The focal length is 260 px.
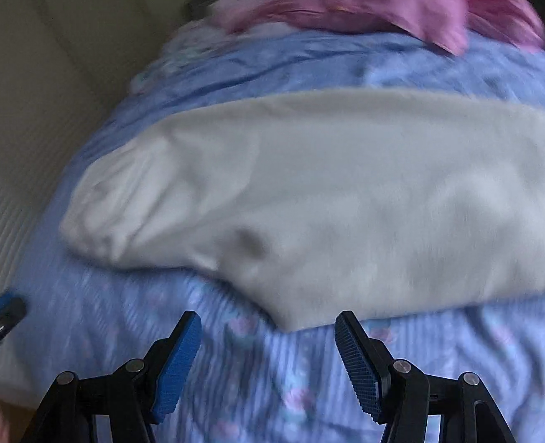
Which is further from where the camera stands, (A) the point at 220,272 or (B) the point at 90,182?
(B) the point at 90,182

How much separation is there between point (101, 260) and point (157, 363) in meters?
0.267

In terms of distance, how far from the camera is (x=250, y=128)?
29.5cm

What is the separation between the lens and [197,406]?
0.153m

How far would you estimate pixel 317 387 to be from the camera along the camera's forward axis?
143 millimetres

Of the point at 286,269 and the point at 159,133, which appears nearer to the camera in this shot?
the point at 286,269

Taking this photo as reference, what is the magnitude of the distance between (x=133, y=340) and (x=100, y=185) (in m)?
0.210

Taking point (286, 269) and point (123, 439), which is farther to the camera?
point (286, 269)

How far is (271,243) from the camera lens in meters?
0.189

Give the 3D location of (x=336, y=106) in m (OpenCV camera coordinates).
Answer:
(0.071, -0.131, 0.263)

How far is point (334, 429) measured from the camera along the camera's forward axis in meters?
0.122

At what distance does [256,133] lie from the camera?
29.2cm

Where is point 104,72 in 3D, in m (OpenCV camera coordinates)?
(-1.095, -1.028, 1.226)

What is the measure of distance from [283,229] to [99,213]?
8.94 inches

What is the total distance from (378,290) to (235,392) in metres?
0.123

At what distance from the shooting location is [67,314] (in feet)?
0.852

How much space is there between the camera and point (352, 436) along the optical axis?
0.116 meters
